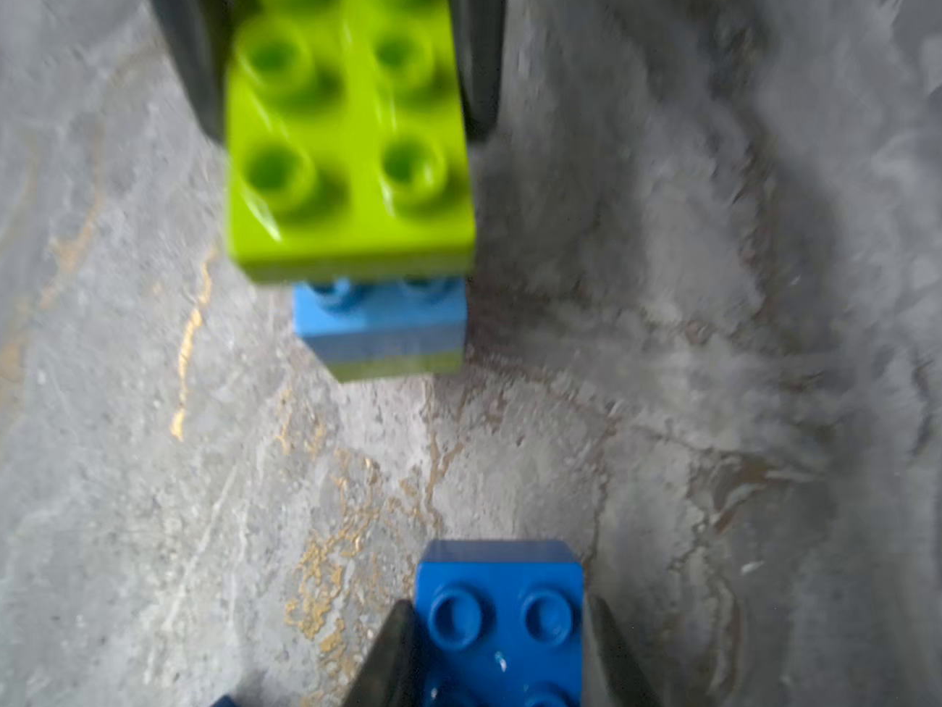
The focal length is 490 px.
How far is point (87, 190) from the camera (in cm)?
16.8
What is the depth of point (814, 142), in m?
0.210
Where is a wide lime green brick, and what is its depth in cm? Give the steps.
Position in the image: (347, 130)
Endpoints: (227, 104), (459, 102)
Size in pixels = √((459 − 227)² + (104 − 102)²) = 232 px
Actual size ≈ 3.5 cm
Depth = focal length × actual size / size in pixels = 490 × 3.5 / 232 = 7.4 cm
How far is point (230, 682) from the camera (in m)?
0.137
